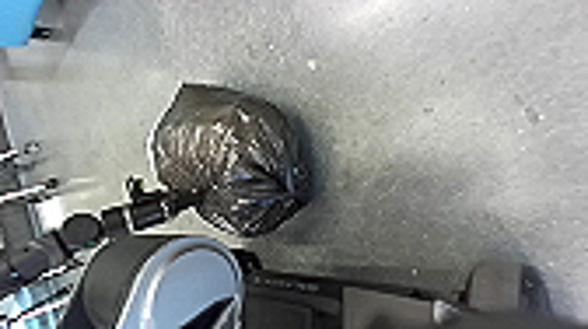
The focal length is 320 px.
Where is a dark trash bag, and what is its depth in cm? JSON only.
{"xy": [229, 155], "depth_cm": 51.7}
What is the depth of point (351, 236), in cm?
60.9
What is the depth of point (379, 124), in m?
0.535
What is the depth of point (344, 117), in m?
0.573
